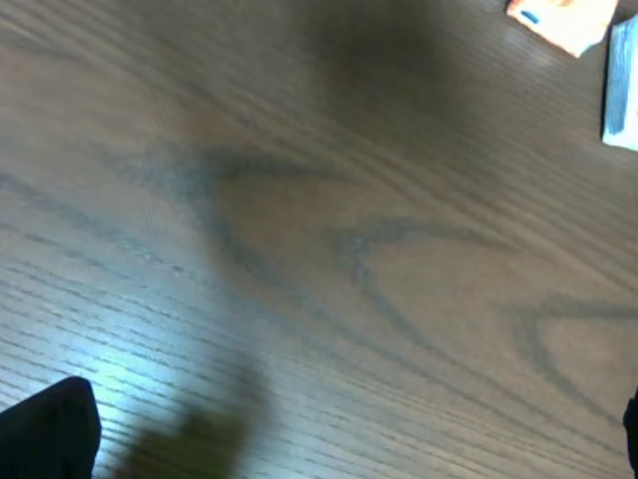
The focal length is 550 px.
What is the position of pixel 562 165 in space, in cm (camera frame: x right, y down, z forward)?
(14.3, -4.4, 31.1)

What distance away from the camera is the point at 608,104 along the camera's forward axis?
12.05 inches

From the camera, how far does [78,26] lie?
264 millimetres

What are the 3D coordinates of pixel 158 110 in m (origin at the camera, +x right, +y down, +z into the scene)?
(-0.078, -0.063, 0.270)

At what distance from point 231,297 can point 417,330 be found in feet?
0.32

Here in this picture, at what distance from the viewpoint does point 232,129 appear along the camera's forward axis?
27.6 cm

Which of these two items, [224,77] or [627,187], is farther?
[627,187]

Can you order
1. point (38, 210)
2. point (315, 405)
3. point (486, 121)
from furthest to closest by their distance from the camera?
point (486, 121)
point (315, 405)
point (38, 210)

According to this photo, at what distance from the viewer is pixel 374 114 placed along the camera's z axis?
0.952 ft

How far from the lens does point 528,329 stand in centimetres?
30.4

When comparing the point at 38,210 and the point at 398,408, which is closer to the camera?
the point at 38,210

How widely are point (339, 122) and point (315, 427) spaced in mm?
156

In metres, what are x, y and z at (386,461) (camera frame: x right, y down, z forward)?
(0.035, 0.115, 0.287)

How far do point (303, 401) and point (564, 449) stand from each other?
154 mm

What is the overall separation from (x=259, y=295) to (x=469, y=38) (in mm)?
184

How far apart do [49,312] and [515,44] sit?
281 mm

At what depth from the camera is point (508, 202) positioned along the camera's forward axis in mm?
304

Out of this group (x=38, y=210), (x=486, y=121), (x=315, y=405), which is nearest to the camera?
(x=38, y=210)

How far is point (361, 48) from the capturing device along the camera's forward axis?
290mm

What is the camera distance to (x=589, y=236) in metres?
0.31

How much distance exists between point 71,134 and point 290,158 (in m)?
0.10

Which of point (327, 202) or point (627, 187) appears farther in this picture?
point (627, 187)

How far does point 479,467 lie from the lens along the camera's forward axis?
0.30 metres
